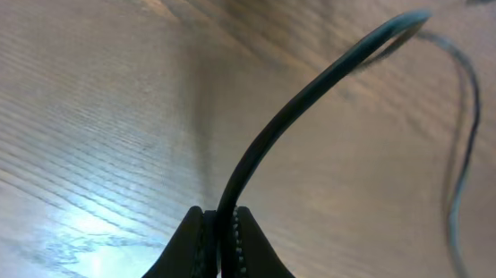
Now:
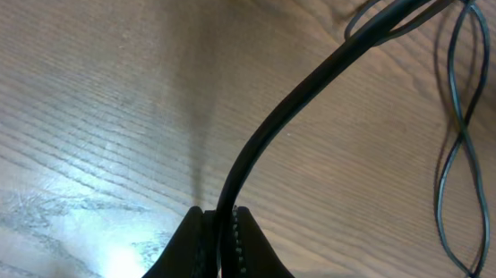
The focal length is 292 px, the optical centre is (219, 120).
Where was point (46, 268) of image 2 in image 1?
out of view
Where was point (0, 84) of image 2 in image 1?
[42, 134]
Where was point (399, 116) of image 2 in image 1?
[398, 152]
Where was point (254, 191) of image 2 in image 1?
[265, 227]
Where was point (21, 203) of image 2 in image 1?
[54, 241]
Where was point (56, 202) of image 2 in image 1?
[84, 239]
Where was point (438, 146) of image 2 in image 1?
[440, 179]
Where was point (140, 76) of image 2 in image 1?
[159, 123]
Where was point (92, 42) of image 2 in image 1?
[120, 96]
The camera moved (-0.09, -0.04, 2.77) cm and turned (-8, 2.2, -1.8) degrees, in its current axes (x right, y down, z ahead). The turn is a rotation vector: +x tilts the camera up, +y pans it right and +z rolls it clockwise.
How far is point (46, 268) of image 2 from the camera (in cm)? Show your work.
Match in image 1: out of view, so can't triangulate
Depth ~ 21.8 cm
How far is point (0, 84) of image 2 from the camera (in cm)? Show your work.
Match in image 1: (42, 134)
Lens distortion: small
Corrected for the turn = (42, 134) rotated by (8, -2.2, 1.8) degrees = (26, 87)
Shift in x = 26 - 0 = 26 px
Pixels from centre = 26 - 219 = -193 px
Depth = (focal length * move right - pixels from centre * move ahead) / shift = (292 * (-0.09) - (-193) * 2.77) / 26 = (-26.28 - (-534.61)) / 26 = 508.33 / 26 = 19.6 cm
